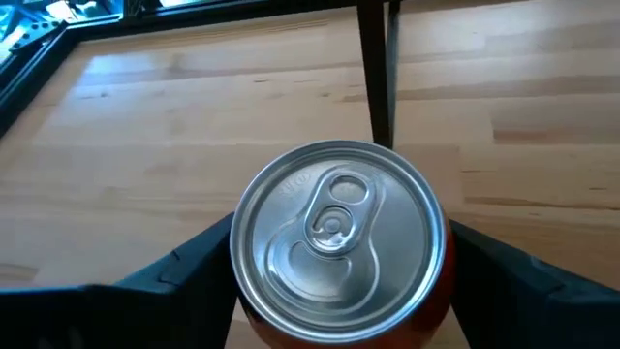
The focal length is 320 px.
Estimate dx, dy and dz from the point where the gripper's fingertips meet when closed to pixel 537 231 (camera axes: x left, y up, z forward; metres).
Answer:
(-0.119, -0.014, 0.074)

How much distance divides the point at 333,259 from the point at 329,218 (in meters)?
0.011

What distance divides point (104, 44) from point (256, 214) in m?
0.488

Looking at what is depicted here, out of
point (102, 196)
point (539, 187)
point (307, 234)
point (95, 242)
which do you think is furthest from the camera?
point (102, 196)

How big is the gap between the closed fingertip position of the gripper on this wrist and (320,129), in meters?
0.163

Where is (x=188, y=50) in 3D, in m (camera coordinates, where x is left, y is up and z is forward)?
(0.152, 0.148, 0.374)

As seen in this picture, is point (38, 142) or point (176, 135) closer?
point (176, 135)

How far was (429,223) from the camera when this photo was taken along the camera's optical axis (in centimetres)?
8.1

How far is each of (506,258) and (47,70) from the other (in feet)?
1.844

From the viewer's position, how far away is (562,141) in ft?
0.681

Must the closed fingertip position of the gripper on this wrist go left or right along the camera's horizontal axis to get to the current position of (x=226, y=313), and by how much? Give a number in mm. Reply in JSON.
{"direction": "left", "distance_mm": 35}

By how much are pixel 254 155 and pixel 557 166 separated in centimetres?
21.6

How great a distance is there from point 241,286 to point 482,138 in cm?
20.7

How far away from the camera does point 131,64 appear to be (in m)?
0.390

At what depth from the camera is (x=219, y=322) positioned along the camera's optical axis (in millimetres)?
82

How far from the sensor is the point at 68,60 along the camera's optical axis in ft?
1.436

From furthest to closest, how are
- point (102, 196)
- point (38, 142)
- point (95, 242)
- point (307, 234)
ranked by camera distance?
point (38, 142)
point (102, 196)
point (95, 242)
point (307, 234)

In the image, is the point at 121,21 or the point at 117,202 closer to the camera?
the point at 117,202

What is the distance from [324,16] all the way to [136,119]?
229 millimetres

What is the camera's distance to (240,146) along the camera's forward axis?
0.273m

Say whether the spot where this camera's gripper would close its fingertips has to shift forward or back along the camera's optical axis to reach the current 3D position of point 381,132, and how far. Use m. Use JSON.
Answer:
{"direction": "forward", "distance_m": 0.091}

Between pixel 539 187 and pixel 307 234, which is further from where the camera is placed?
pixel 539 187

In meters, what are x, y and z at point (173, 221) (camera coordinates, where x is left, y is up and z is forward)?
(0.113, -0.037, 0.249)

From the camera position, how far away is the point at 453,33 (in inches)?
11.17

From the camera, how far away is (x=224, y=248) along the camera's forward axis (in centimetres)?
8.3

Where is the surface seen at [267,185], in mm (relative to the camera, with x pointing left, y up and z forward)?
(14, -3, 92)

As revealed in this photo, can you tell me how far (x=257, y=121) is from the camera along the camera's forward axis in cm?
28.4
